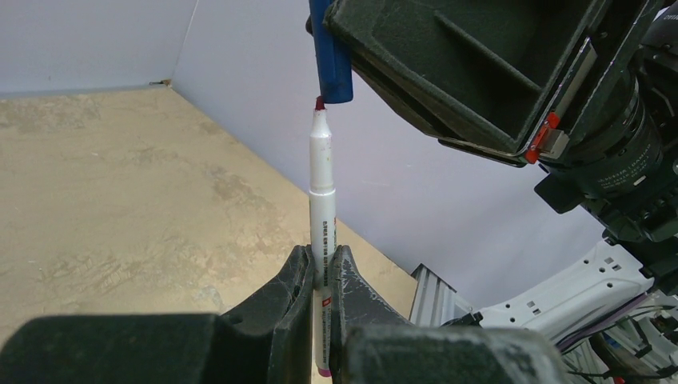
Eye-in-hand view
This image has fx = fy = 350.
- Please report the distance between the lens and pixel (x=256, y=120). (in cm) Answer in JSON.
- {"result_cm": 77.1}
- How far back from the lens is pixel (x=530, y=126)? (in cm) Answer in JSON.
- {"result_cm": 12.5}
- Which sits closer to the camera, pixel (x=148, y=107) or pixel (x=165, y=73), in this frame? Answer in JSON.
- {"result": "pixel (x=148, y=107)"}
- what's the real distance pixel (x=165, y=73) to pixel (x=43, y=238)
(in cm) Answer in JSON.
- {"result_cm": 53.2}
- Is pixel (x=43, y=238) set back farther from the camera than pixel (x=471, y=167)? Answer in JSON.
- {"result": false}
